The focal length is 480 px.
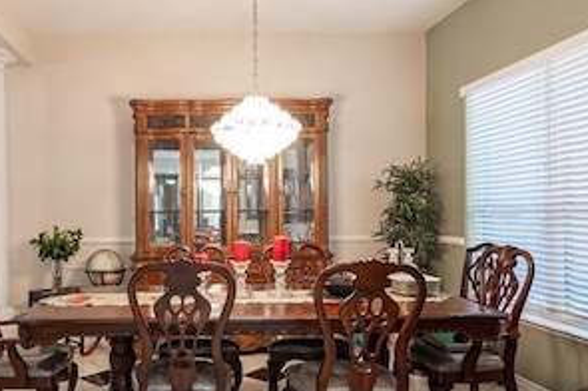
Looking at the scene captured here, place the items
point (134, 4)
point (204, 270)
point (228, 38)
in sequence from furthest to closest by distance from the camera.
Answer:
point (228, 38), point (134, 4), point (204, 270)

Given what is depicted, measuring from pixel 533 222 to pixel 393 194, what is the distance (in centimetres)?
139

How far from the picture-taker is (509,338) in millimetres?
2584

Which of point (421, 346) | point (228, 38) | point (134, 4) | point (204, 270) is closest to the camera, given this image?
point (204, 270)

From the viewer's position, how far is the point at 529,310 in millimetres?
3620

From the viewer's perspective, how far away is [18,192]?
4.23 meters

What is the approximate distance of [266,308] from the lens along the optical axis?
2.30m

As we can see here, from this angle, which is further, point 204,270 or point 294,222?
point 294,222

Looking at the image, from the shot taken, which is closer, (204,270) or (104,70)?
(204,270)

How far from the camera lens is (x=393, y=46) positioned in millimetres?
5047

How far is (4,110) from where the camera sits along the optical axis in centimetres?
396

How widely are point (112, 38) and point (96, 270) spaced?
7.35 ft

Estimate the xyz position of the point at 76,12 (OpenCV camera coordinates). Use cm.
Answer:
(-190, -155, 393)

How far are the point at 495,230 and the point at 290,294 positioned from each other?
209 cm

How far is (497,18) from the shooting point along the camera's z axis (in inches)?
158

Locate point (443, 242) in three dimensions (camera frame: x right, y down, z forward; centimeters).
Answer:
(128, 45, 460)

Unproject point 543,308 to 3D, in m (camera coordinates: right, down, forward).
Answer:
(1.61, 0.78, 3.51)

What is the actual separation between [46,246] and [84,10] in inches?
81.1

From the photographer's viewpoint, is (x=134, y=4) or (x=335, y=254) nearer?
(x=134, y=4)

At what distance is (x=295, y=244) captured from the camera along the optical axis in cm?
439

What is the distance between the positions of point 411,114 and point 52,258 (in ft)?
12.1

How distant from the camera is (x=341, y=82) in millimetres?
4931

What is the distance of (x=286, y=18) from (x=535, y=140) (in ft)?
7.34
